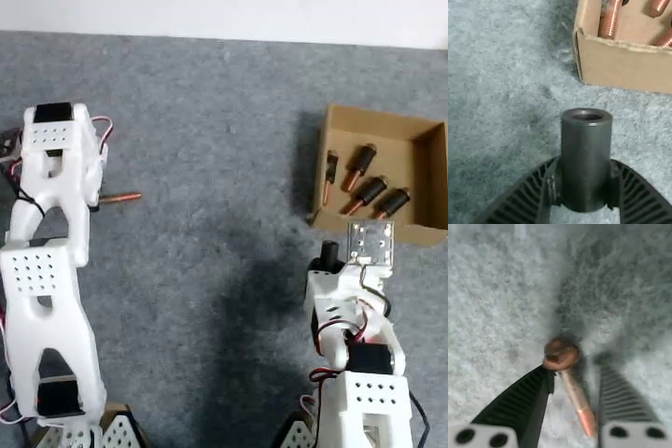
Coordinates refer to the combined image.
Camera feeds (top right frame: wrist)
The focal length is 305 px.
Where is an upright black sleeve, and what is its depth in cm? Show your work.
Location: (586, 155)
Edges: (559, 159), (610, 161)
Size in the image = sqrt((610 - 559)^2 + (161 - 159)^2) = 51 px
Physical size ≈ 1.8 cm
Depth = focal length * physical size / size in the image = 305 * 1.8 / 51 = 10.8 cm
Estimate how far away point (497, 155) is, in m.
0.163
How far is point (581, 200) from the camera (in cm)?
11.1
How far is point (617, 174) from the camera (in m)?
0.113
